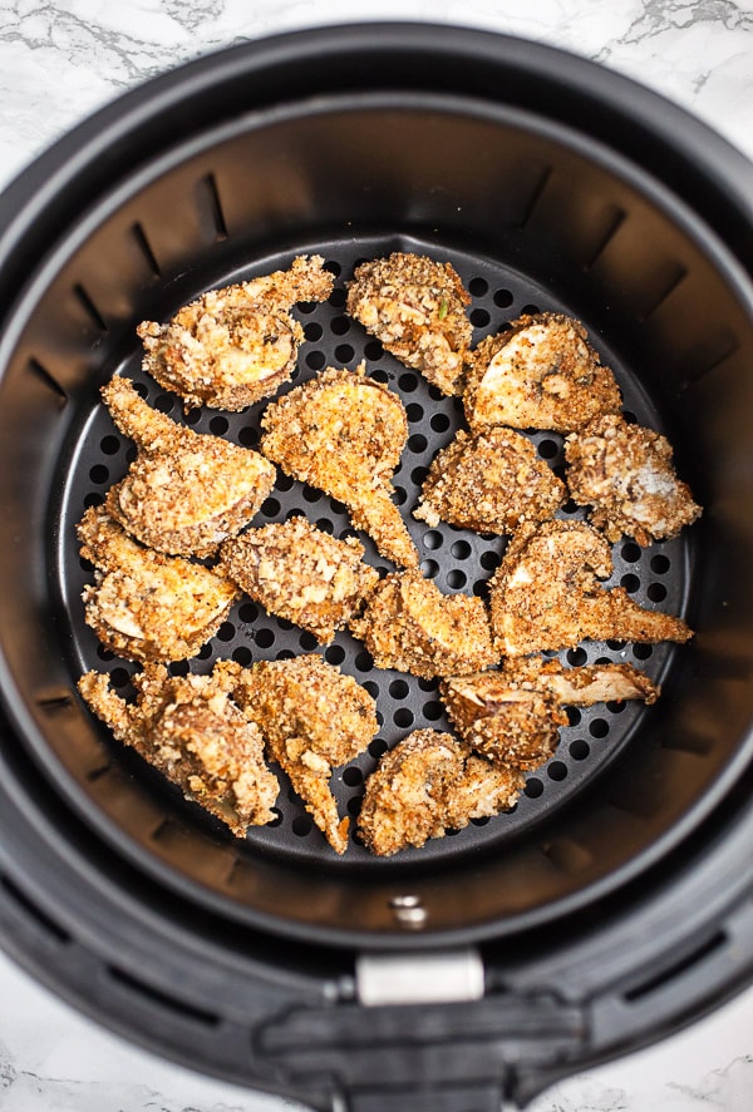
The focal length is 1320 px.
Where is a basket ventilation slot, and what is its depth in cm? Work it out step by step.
Position in the image: (212, 206)
Endpoints: (205, 177), (221, 238)
Size in the image = √((221 − 205)² + (238 − 177)²) = 63 px
Real size ≈ 1.7 cm
Depth = focal length × real size ÷ size in the image = 1320 × 1.7 ÷ 63 = 35.6 cm
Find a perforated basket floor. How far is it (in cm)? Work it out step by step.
Position in the image: (437, 558)
Endpoints: (196, 292), (537, 819)
Size in the image = √((537 − 196)² + (819 − 292)²) = 628 px
Real size ≈ 18.5 cm
Depth = focal length × real size ÷ size in the image = 1320 × 18.5 ÷ 628 = 38.9 cm
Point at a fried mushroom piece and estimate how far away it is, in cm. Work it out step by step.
Position in the image: (534, 705)
Endpoints: (453, 722), (649, 680)
Size in the image = √((649 − 453)² + (722 − 680)²) = 200 px
Real size ≈ 5.7 cm
Depth = focal length × real size ÷ size in the image = 1320 × 5.7 ÷ 200 = 37.6 cm
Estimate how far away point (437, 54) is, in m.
0.32
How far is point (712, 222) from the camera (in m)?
0.33
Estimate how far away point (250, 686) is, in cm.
37.3
